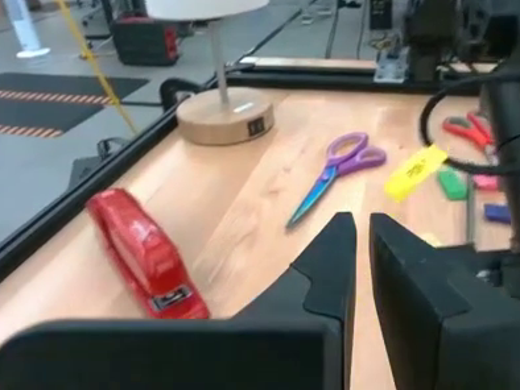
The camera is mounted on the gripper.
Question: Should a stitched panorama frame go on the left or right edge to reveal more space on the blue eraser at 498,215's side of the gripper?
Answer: right

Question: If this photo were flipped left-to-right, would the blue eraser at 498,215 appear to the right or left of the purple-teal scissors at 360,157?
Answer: left

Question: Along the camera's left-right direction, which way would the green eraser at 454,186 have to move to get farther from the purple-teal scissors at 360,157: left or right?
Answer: right

